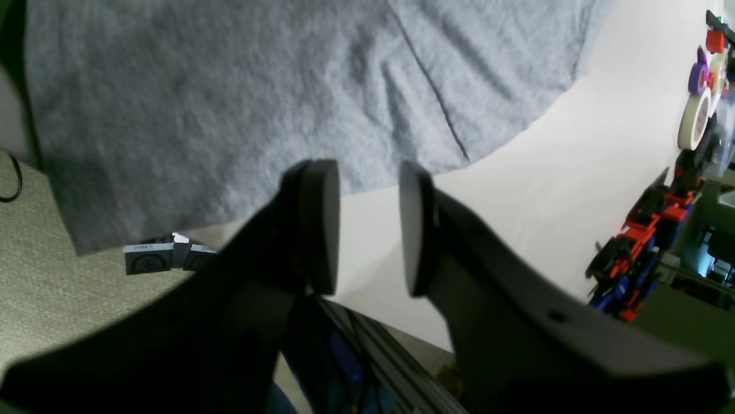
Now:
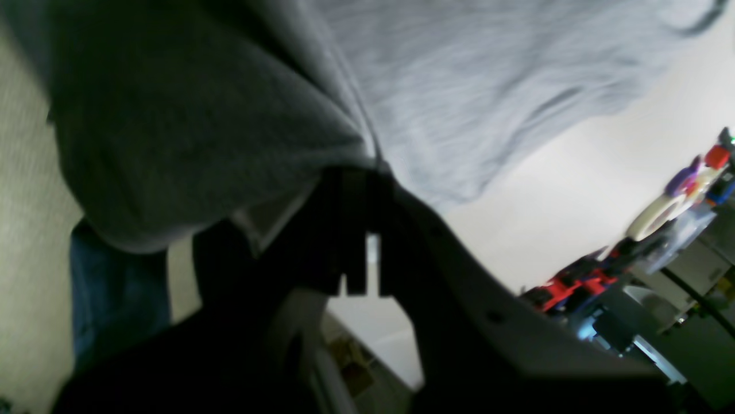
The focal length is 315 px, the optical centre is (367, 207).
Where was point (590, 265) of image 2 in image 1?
[659, 194]
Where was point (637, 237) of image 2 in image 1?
[691, 145]
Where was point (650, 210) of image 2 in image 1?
[688, 115]
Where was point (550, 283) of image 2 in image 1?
[626, 228]
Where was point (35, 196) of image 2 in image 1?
hidden
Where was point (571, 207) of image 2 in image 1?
[602, 149]
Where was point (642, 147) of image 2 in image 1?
[642, 64]
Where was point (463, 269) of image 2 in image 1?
on the gripper
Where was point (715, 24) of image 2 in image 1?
out of view
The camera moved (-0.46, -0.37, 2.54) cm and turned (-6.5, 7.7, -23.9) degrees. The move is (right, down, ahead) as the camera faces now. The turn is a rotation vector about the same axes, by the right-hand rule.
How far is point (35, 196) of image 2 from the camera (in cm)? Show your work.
Same point in image 1: hidden, so can't triangulate
Estimated depth ≈ 78.8 cm
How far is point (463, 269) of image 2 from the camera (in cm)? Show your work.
Same point in image 1: it moves with the camera, so can't triangulate
Estimated depth ≈ 6.8 cm
